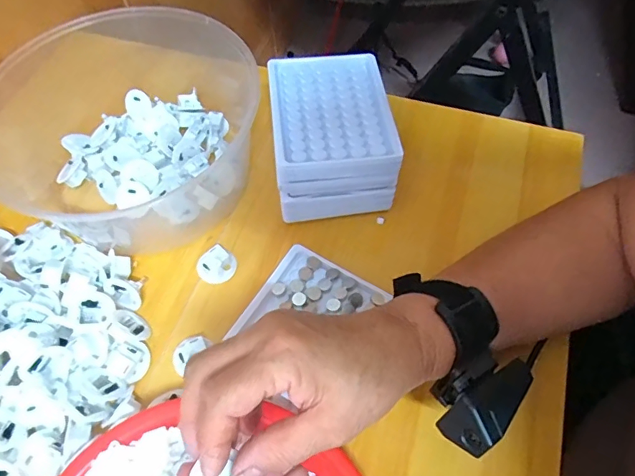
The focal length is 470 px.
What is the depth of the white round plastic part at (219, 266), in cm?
39.7
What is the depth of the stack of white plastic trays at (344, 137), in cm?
42.0
